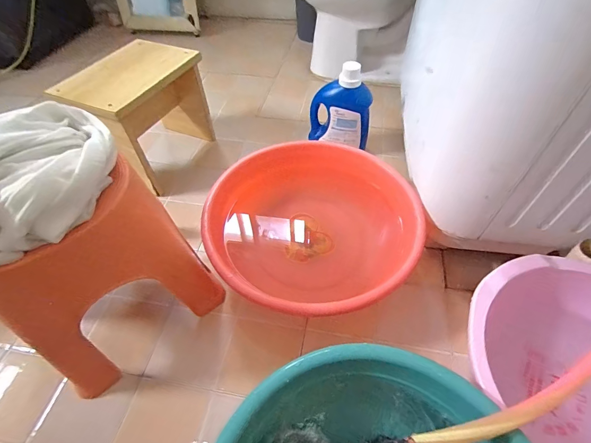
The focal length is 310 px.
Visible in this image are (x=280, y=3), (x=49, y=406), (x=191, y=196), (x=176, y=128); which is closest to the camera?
(x=49, y=406)

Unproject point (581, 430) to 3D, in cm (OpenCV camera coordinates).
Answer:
(48.0, 35.1, 50.6)

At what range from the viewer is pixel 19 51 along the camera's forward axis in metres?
1.45

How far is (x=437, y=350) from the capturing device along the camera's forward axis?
643mm

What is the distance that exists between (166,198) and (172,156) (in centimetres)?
25.4

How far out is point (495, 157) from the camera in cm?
52.6

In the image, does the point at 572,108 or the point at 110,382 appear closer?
the point at 572,108

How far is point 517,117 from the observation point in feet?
1.59

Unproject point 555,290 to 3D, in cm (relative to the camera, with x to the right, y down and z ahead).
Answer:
(46.0, 12.3, 54.5)

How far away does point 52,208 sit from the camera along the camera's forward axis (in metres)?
0.38

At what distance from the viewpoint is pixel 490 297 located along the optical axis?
510 millimetres

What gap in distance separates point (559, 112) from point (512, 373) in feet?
1.47

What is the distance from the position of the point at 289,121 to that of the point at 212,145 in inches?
13.04

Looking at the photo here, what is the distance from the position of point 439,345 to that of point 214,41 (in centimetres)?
172.7

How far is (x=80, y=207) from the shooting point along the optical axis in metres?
0.40

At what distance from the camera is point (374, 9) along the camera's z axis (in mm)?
1157

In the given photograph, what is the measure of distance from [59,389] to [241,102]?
1.08 m

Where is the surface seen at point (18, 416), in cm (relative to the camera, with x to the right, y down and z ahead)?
(-50.9, 35.9, 56.2)

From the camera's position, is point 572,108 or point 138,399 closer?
point 572,108

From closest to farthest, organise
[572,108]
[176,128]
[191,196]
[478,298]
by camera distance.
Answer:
[572,108]
[478,298]
[191,196]
[176,128]

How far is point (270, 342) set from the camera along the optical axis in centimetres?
62.3

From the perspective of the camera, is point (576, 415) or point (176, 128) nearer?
point (576, 415)

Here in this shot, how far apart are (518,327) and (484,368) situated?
0.17m
